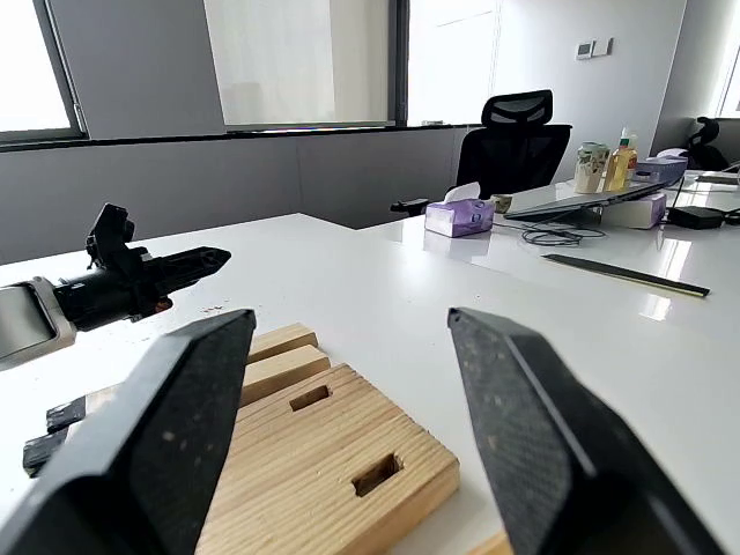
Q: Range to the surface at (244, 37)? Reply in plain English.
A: Roughly 56.3 inches from the viewpoint.
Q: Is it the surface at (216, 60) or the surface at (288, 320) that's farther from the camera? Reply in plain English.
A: The surface at (216, 60) is deeper.
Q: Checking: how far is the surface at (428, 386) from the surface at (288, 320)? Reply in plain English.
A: I get 8.0 inches.
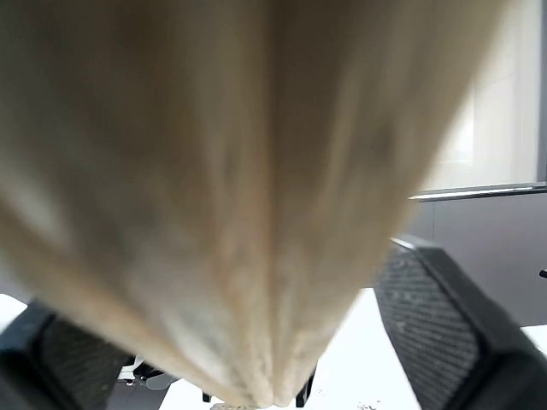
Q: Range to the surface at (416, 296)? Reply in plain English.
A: Roughly 2.5 inches from the viewpoint.
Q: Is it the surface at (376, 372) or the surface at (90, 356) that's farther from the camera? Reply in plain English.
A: The surface at (376, 372) is deeper.
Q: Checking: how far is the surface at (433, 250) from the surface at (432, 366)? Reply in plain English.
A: I get 1.1 inches.
